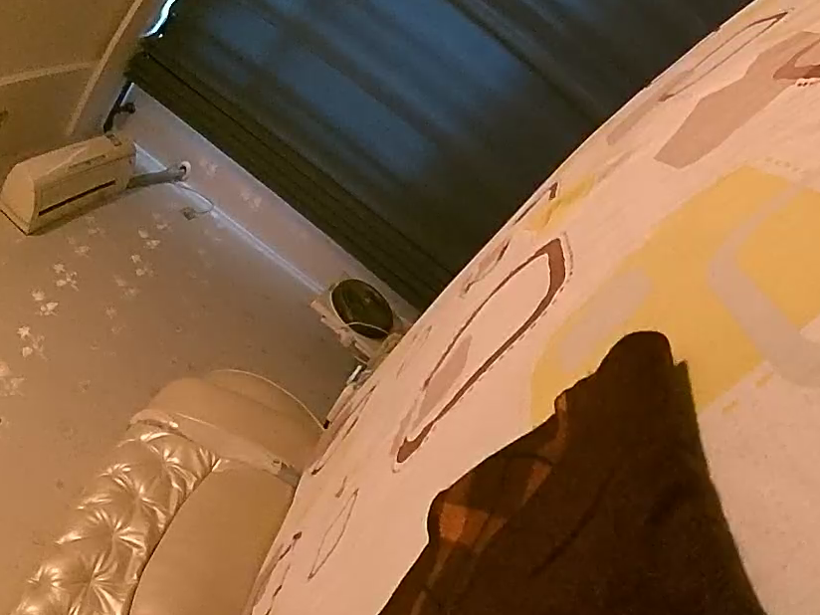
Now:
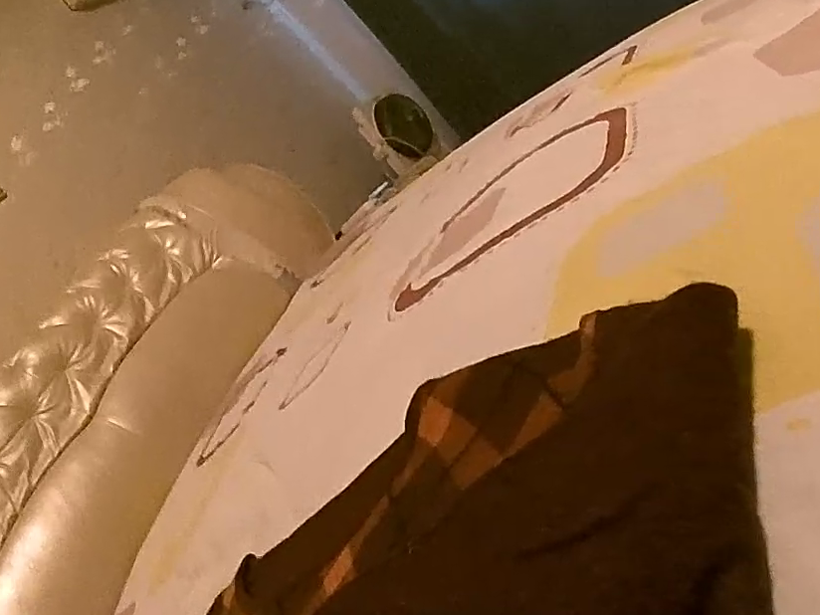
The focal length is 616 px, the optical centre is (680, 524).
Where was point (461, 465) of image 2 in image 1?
[479, 541]
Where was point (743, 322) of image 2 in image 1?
[677, 358]
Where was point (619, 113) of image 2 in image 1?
[555, 244]
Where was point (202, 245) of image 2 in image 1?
[199, 451]
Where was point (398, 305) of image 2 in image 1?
[399, 457]
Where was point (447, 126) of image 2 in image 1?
[403, 302]
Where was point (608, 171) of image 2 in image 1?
[556, 293]
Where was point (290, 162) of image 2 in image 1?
[264, 363]
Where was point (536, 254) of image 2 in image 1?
[509, 376]
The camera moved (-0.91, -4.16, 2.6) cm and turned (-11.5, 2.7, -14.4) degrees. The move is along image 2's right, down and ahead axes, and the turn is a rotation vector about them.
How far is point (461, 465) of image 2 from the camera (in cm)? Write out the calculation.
Same point in image 1: (479, 541)
Lens distortion: too large to triangulate
Depth by eye ≈ 20.3 cm
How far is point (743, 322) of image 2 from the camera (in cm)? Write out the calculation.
Same point in image 1: (677, 358)
Lens distortion: too large to triangulate
Depth by eye ≈ 17.7 cm
